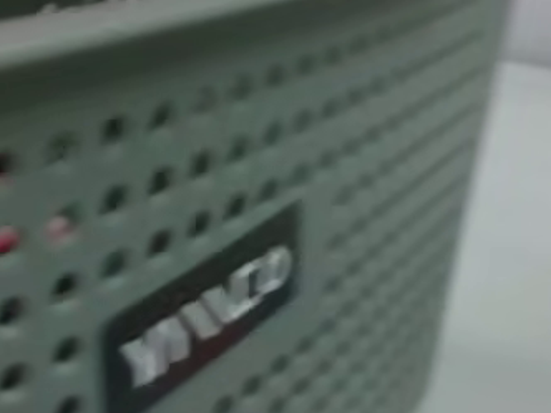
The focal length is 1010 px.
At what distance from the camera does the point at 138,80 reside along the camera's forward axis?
0.141 meters

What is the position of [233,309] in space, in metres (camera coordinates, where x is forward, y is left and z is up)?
(0.181, 0.008, -0.019)

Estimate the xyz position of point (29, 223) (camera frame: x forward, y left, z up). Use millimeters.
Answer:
(132, 32, -2)

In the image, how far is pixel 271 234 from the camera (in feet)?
0.611

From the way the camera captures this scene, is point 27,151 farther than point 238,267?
No

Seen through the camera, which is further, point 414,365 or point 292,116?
point 414,365

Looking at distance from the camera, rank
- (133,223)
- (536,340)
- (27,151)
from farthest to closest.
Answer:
(536,340), (133,223), (27,151)

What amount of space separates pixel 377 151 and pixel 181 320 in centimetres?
7.2

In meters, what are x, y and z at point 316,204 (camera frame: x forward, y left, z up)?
(0.200, -0.008, 0.000)

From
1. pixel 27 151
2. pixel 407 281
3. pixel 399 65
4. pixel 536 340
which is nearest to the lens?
pixel 27 151

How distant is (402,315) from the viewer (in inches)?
10.59

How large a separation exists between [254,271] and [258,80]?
0.121 feet

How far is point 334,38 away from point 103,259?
6.5cm

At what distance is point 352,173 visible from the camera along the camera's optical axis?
0.694ft

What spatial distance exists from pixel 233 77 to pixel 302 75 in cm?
2.3

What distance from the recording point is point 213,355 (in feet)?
0.589

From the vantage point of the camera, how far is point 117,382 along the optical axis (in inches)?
6.17

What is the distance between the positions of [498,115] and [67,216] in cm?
56.7

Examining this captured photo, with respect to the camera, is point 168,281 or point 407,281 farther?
point 407,281

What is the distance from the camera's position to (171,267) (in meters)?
0.161

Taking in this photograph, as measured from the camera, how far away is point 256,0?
0.147 m

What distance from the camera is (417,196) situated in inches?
9.99
